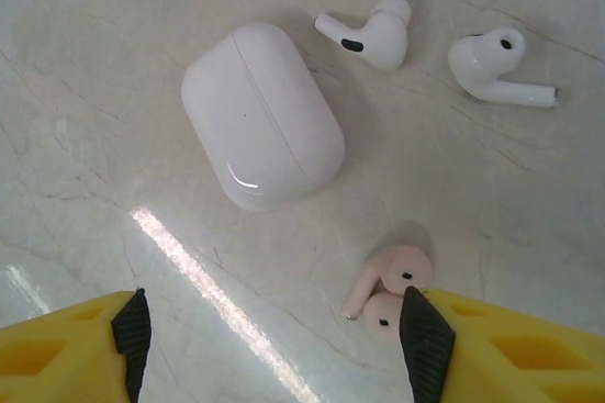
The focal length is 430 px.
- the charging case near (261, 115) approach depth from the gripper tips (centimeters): 6
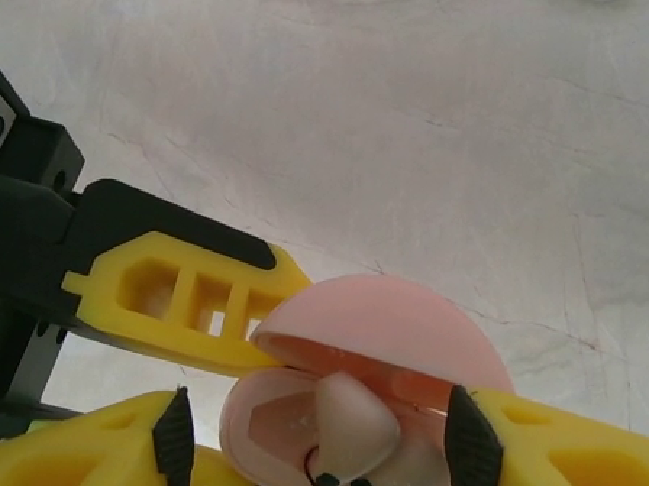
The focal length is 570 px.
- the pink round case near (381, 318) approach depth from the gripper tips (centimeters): 1
